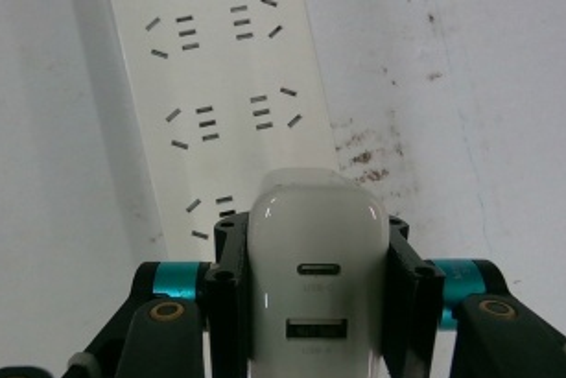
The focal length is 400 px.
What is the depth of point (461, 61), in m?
0.22
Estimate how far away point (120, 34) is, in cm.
17.9
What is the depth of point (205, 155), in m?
0.18
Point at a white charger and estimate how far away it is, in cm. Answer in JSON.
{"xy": [318, 295], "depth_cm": 8.7}
